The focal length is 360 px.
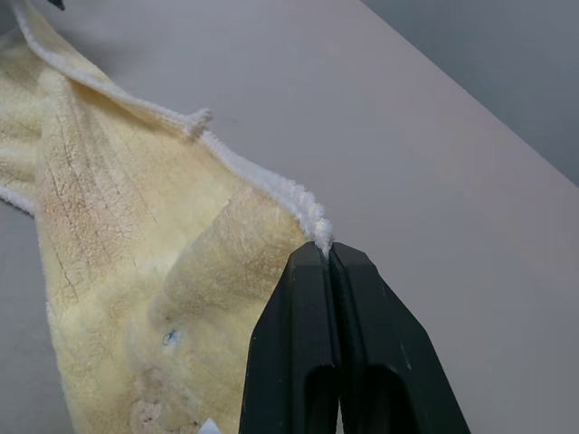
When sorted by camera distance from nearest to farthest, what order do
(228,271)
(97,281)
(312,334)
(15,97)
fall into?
(312,334) < (228,271) < (97,281) < (15,97)

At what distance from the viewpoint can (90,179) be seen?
0.652 ft

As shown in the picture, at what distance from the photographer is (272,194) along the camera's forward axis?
10.4cm

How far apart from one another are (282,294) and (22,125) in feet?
0.78

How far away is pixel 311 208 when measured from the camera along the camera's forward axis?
0.315 feet

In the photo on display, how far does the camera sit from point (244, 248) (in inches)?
4.22

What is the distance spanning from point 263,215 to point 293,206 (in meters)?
0.01

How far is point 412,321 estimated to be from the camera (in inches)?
2.68

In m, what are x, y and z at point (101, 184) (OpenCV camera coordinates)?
(-0.102, -0.018, 0.198)

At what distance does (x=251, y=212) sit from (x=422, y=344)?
0.06 metres

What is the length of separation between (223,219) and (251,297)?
0.087 feet

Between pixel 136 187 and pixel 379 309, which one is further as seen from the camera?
pixel 136 187

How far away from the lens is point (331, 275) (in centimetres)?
8.2

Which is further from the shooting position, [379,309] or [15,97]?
[15,97]

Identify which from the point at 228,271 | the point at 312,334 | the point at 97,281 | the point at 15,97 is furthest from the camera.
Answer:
the point at 15,97

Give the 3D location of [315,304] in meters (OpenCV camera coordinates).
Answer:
(0.006, 0.017, 0.068)

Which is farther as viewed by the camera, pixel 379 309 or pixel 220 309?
pixel 220 309

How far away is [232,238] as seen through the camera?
4.31 inches

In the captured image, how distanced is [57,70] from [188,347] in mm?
228

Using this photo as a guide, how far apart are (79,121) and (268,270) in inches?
7.37

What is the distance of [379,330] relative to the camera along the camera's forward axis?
64 millimetres

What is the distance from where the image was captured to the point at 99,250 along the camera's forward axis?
0.18m

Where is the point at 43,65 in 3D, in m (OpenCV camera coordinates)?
(-0.173, -0.109, 0.253)
